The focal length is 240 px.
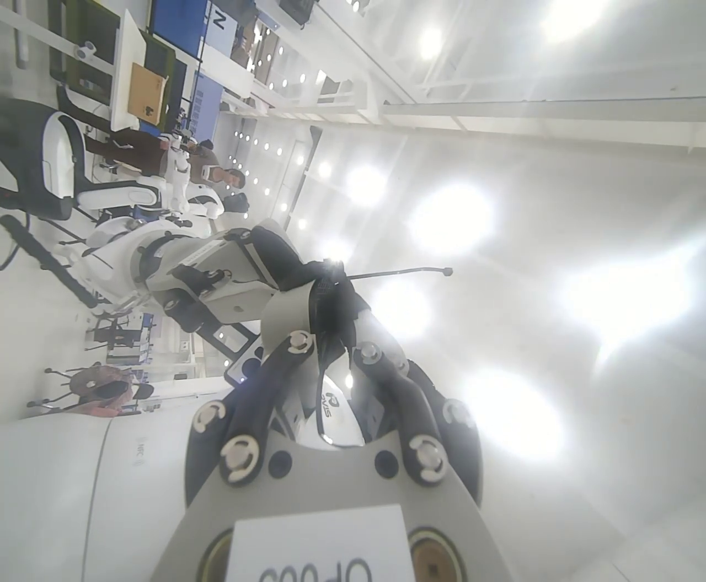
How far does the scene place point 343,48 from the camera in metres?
4.827

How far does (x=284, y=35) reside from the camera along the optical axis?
5.158 metres

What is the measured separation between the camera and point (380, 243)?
4.466 meters

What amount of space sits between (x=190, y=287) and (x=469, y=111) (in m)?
4.418

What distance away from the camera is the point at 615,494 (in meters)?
2.174

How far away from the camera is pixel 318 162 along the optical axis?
19.501 ft

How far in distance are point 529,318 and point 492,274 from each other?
2.112 ft

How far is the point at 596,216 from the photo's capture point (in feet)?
7.839

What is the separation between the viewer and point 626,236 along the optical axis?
221.7 cm

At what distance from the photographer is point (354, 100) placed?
4894 mm

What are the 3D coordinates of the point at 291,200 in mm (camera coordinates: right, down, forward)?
(-1264, -2324, 6454)

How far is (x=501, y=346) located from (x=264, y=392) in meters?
3.471

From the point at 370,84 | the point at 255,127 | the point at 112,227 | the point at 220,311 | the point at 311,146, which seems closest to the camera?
the point at 220,311

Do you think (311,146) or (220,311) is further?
(311,146)

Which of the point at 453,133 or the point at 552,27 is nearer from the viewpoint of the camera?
the point at 552,27

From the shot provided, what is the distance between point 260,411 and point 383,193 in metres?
4.905

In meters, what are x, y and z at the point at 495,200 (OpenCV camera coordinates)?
(1.971, -1.123, 3.106)

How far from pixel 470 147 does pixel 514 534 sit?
470.6cm

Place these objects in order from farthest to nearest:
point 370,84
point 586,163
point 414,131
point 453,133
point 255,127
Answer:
point 255,127, point 370,84, point 414,131, point 453,133, point 586,163

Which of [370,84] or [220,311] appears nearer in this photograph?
[220,311]

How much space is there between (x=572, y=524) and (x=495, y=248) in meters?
2.862

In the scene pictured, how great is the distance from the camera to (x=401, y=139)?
440.2 cm

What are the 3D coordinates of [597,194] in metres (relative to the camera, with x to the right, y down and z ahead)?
(2.522, -0.925, 2.408)
